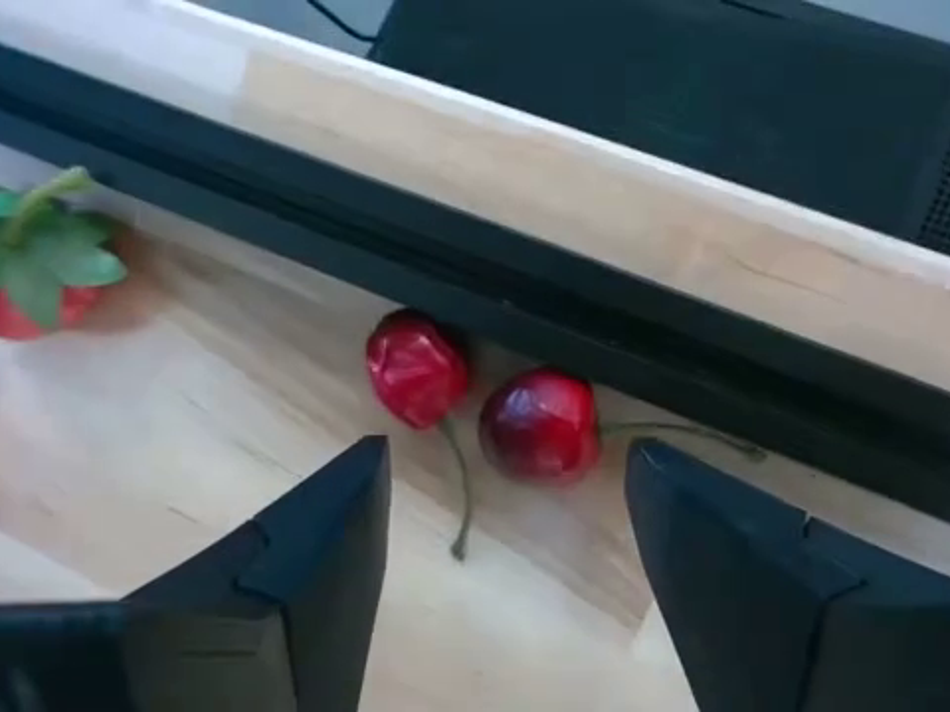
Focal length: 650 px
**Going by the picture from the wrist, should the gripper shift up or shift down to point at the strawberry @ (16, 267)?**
up

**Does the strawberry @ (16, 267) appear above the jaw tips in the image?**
yes

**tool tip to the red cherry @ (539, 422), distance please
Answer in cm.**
1.3 cm

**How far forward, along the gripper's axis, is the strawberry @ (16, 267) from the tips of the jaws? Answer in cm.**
3.3 cm

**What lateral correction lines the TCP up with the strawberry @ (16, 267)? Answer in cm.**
left 10.2 cm

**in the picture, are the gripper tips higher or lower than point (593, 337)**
lower

